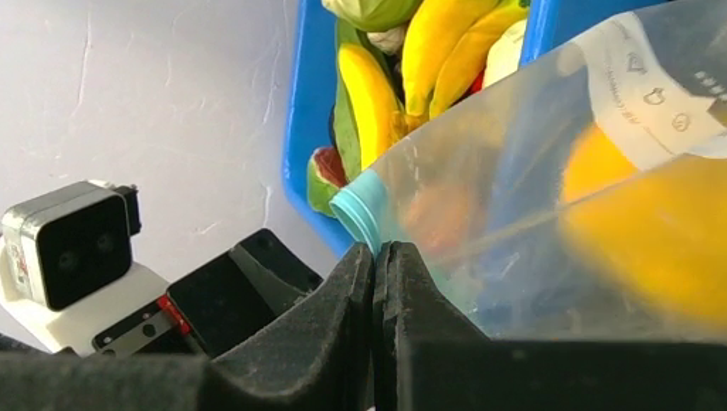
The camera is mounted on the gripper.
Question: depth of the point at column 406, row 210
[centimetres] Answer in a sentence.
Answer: The distance from the camera to the point at column 406, row 210 is 16.2 centimetres.

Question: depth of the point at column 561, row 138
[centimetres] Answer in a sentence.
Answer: The distance from the camera to the point at column 561, row 138 is 19.8 centimetres.

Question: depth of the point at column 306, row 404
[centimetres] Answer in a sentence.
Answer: The distance from the camera to the point at column 306, row 404 is 6.5 centimetres.

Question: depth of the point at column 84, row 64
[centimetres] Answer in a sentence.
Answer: The distance from the camera to the point at column 84, row 64 is 63.6 centimetres.

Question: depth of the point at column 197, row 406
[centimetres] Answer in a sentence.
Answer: The distance from the camera to the point at column 197, row 406 is 4.2 centimetres.

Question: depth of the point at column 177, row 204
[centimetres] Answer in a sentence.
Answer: The distance from the camera to the point at column 177, row 204 is 66.0 centimetres.

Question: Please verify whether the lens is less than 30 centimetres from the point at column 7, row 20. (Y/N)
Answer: N

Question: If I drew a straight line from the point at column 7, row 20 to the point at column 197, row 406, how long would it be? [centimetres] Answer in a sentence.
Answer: The distance separating the point at column 7, row 20 and the point at column 197, row 406 is roughly 68.6 centimetres.

